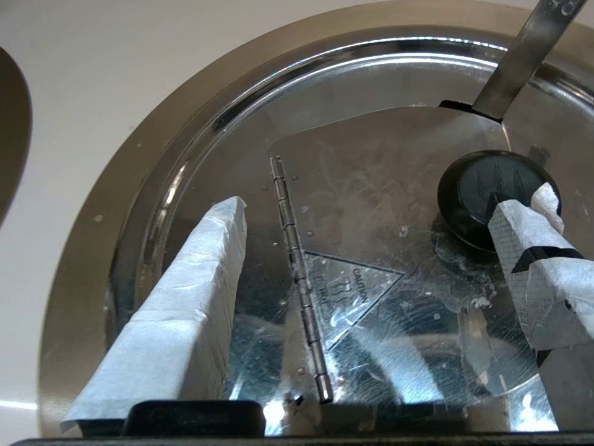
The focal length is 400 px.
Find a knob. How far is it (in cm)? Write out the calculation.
Position in the image: (489, 185)
Edges: (446, 222), (542, 167)
Apparent span = √((542 − 446)² + (222 − 167)²) = 111 px
True span ≈ 3.9 cm
Depth = focal length × true span ÷ apparent span = 400 × 3.9 ÷ 111 = 14.1 cm
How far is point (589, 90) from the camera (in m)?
0.181
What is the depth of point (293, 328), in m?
0.150
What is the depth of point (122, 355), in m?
0.069
